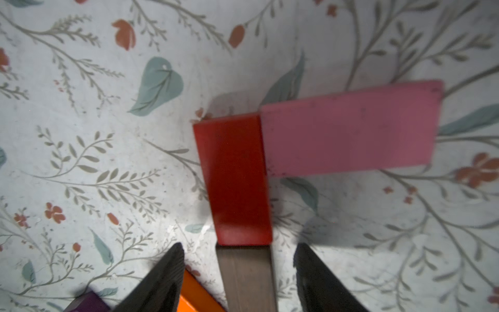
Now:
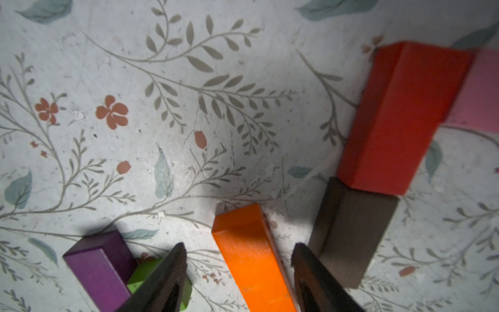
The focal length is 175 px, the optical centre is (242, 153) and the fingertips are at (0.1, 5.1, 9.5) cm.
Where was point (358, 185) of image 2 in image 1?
[227, 242]
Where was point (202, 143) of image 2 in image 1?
[115, 221]
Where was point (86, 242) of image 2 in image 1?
[74, 303]
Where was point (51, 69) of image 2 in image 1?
[12, 195]
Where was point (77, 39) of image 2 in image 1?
[16, 173]
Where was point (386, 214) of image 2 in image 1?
[264, 262]
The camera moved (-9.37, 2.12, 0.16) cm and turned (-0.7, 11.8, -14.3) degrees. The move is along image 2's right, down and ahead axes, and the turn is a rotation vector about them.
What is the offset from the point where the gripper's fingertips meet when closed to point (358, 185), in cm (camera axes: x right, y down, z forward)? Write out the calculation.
In image 1: (227, 242)
Lens distortion: small
With the camera's turn undone = (227, 242) rotated by (0.7, -11.8, 14.3) degrees = (167, 233)
Parallax in x = 167 - 358 = -191 px
Pixels from centre = 167 - 242 = -75 px
Depth = (focal length * move right - pixels from centre * move ahead) / parallax = (175 * (-9.37) - (-75) * 0.16) / (-191) = (-1639.75 - (-12)) / (-191) = -1627.75 / (-191) = 8.5 cm
Right of the camera = (x - centre x) * depth / focal length = (358 - 242) * 8.5 / 175 = 5.6 cm
Down from the camera = (y - centre y) * depth / focal length = (185 - 153) * 8.5 / 175 = 1.6 cm
From the fingertips = (right, down, depth) - fingertips = (5.6, 1.6, 8.5) - (0.1, 5.1, 9.5) = (5.5, -3.5, -1.0) cm
Would closing now pinch that exact spot? no
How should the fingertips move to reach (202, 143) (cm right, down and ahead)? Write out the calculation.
In image 1: (115, 221)
Lens distortion: small
With the camera's turn undone = (115, 221) rotated by (0.7, -11.8, 14.3) degrees = (33, 187)
Parallax in x = 33 - 202 = -169 px
Pixels from centre = 33 - 242 = -209 px
Depth = (focal length * move right - pixels from centre * move ahead) / parallax = (175 * (-9.37) - (-209) * 0.16) / (-169) = (-1639.75 - (-33.44)) / (-169) = -1606.31 / (-169) = 9.5 cm
Right of the camera = (x - centre x) * depth / focal length = (202 - 242) * 9.5 / 175 = -2.2 cm
Down from the camera = (y - centre y) * depth / focal length = (143 - 153) * 9.5 / 175 = -0.5 cm
From the fingertips = (right, down, depth) - fingertips = (-2.2, -0.5, 9.5) - (0.1, 5.1, 9.5) = (-2.3, -5.6, 0.0) cm
Would closing now pinch that exact spot? no
